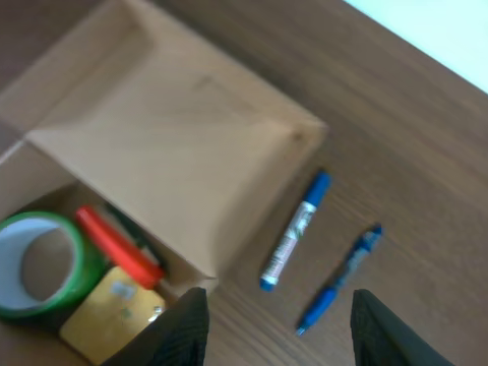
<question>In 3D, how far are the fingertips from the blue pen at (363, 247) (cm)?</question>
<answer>About 28.1 cm.</answer>
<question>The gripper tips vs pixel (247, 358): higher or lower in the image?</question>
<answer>The gripper tips are higher in the image.</answer>
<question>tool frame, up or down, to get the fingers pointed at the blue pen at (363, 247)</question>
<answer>In the gripper's frame, the vertical direction toward the blue pen at (363, 247) is down.</answer>
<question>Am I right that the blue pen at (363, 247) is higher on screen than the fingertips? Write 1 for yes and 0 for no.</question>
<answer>1.</answer>
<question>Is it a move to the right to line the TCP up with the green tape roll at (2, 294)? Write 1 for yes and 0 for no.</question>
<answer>0</answer>
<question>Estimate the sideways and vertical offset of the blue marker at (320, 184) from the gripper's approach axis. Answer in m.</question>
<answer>The gripper should go 0.043 m right and 0.083 m down.</answer>
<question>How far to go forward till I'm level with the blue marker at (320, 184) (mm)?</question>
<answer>Close to 261 mm.</answer>
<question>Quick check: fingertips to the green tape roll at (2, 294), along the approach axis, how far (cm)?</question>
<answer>Looks like 14.8 cm.</answer>
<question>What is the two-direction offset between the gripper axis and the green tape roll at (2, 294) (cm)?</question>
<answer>Move 24.7 cm left and 13.9 cm down.</answer>
